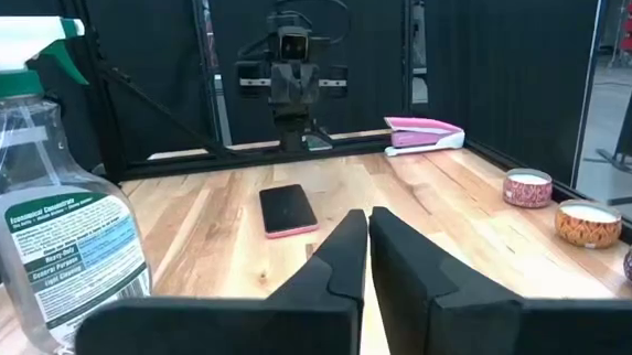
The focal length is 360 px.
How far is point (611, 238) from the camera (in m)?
0.39
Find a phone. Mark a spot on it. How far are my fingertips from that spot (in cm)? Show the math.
Where the fingertips would meet: at (366, 221), depth ≈ 10.9 cm
Phone: at (287, 210), depth ≈ 53.9 cm
Forward = object depth − fingertip depth = 53.9 − 10.9 = 43.0 cm
Right of the fingertips ≈ -7.8 cm
Down from the fingertips ≈ 5.5 cm
Total distance = √(forward² + right² + down²) = √(43.0² + (-7.8)² + 5.5²) = 44.0 cm
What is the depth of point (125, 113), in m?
0.82
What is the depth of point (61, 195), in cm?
28.5
